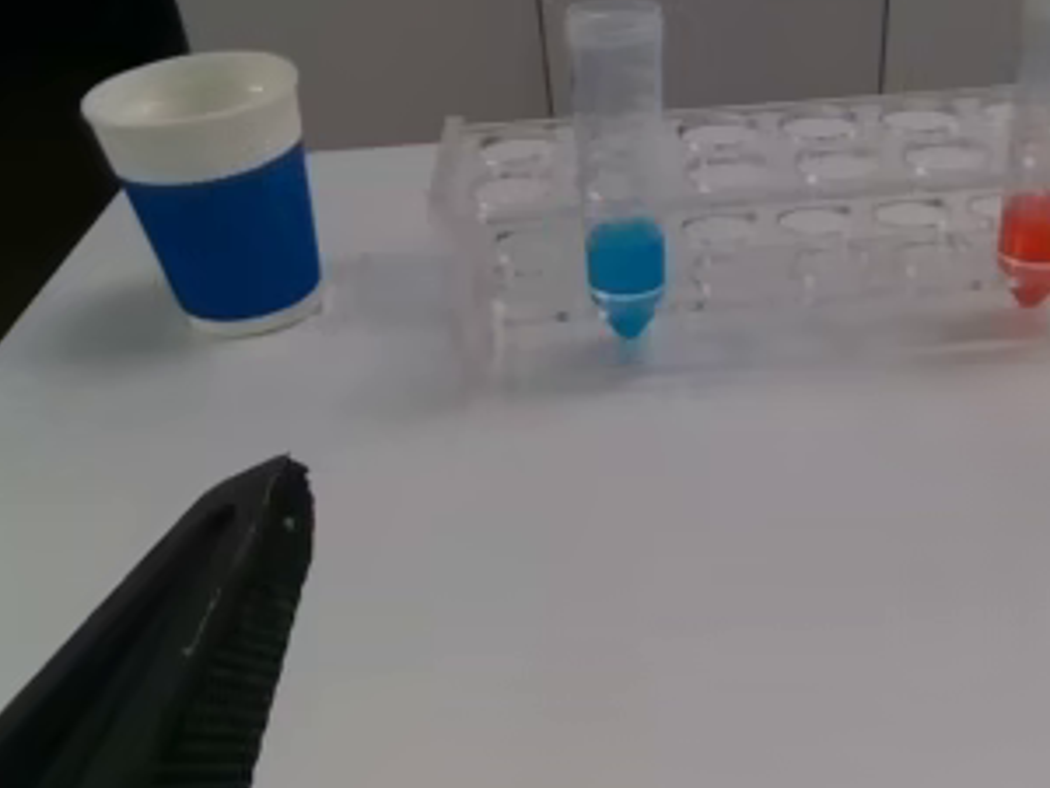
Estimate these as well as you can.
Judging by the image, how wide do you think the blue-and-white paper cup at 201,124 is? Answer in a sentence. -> A gripper closing on the blue-and-white paper cup at 201,124 needs an opening of about 6.4cm.
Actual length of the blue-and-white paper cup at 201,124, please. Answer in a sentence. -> The longest measurement of the blue-and-white paper cup at 201,124 is around 10.6cm.
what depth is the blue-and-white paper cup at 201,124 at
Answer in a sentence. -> The camera sees the blue-and-white paper cup at 201,124 at a depth of 39.3cm.
